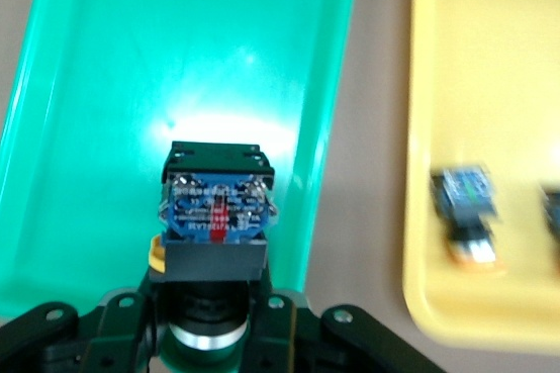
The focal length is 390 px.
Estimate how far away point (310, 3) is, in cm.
33.7
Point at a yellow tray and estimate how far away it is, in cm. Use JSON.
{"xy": [484, 85], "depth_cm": 33.0}
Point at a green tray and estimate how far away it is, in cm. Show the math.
Location: (177, 28)
Edges: (10, 102), (324, 157)
Apparent span = sqrt((324 - 10)^2 + (157 - 102)^2) = 319 px
True span ≈ 25.1 cm
Depth = focal length * true span / apparent span = 390 * 25.1 / 319 = 30.7 cm
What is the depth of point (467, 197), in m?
0.30
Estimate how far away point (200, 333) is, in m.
0.12
